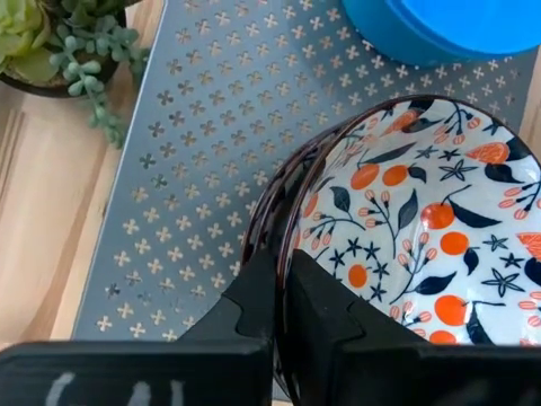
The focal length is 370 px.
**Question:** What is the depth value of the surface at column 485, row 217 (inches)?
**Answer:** 6.1 inches

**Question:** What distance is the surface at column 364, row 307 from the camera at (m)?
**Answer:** 0.072 metres

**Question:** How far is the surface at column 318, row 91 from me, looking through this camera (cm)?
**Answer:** 19.8 centimetres

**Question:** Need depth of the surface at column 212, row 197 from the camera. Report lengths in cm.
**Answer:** 18.3 centimetres

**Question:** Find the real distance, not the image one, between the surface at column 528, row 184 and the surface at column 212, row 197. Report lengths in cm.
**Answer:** 13.5 centimetres

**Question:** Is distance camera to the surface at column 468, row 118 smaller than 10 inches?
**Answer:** yes

